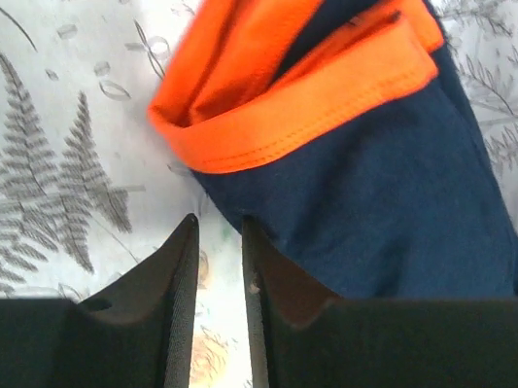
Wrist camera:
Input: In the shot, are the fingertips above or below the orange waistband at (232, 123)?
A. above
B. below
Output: B. below
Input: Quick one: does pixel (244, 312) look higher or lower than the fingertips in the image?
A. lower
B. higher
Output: A. lower
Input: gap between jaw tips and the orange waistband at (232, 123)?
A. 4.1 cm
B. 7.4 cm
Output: A. 4.1 cm
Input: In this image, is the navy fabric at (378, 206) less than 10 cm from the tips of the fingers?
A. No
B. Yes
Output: B. Yes
